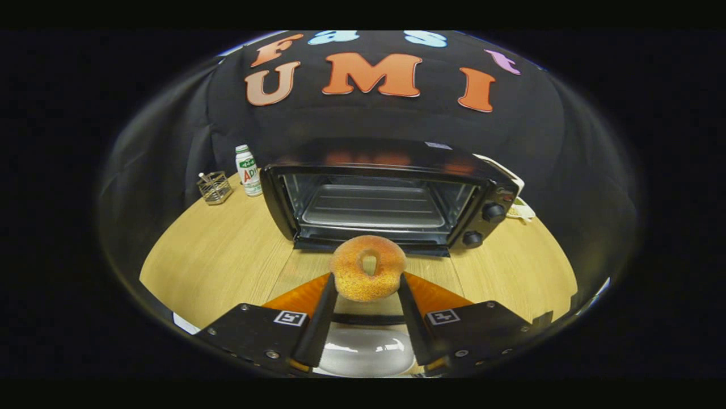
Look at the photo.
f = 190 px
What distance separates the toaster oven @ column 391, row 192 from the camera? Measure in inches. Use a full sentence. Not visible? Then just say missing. The toaster oven @ column 391, row 192 sits 16 in from the camera.
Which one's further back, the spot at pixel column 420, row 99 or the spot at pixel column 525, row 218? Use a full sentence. For the spot at pixel column 420, row 99 versus the spot at pixel column 525, row 218, the deeper object is the spot at pixel column 420, row 99.
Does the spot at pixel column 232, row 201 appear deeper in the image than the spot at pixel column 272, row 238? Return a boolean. true
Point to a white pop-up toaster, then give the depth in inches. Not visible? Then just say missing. missing
